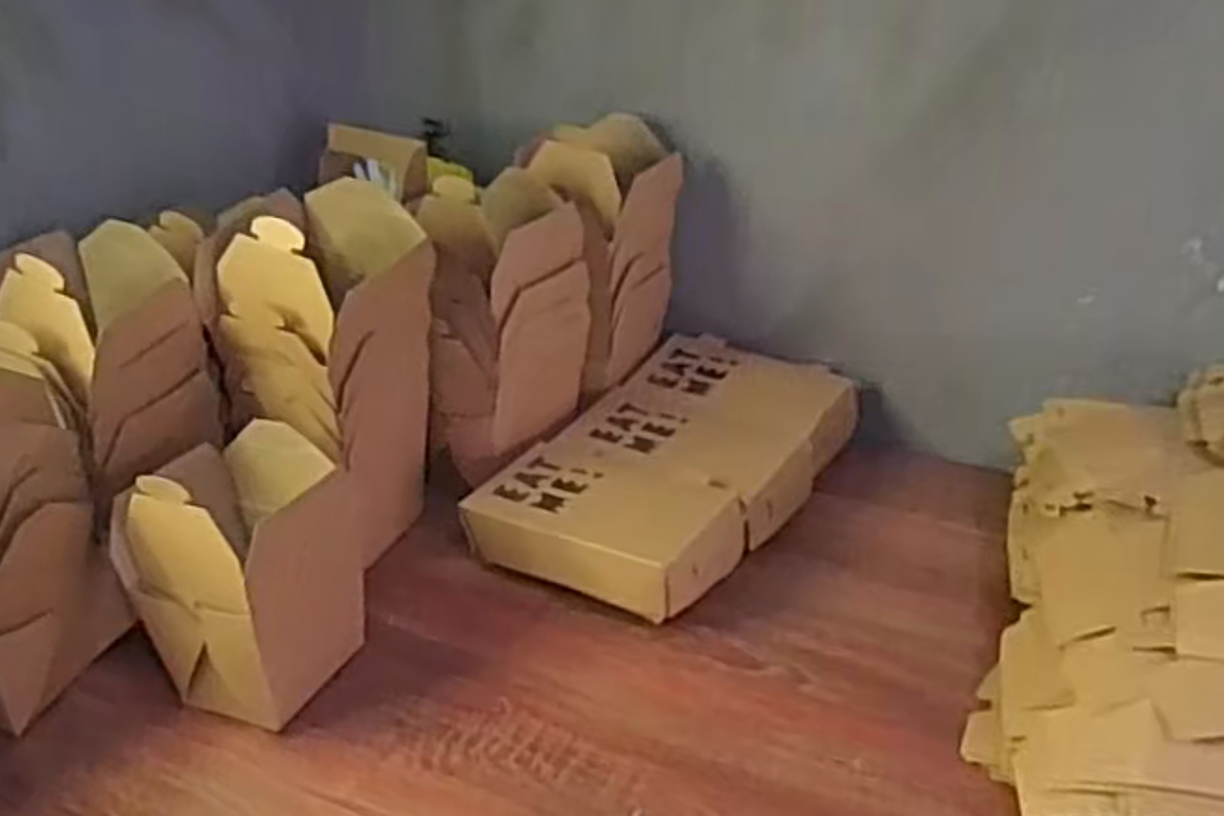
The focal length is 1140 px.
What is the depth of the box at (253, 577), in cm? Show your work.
Edge pixels: (263, 420), (263, 731)
Real size ≈ 16.7 cm
Size in the image = 731 − 420 = 311 px
Distance = focal length × real size / size in the image = 1140 × 16.7 / 311 = 61.2 cm
